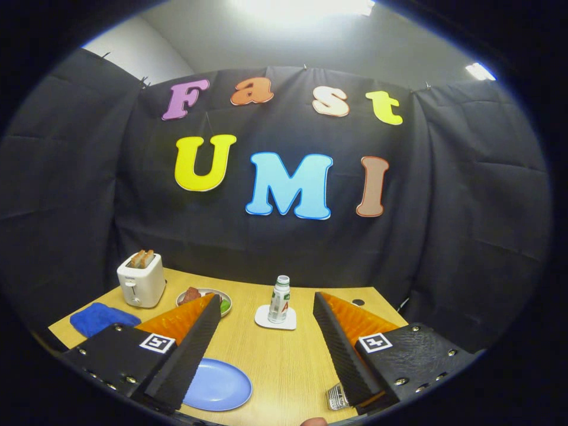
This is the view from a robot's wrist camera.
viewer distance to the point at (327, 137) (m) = 0.77
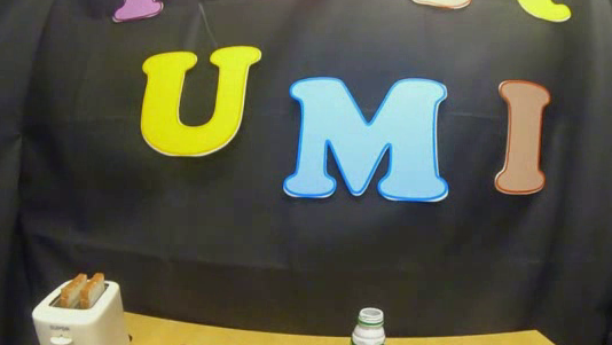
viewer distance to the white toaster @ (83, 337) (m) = 0.47
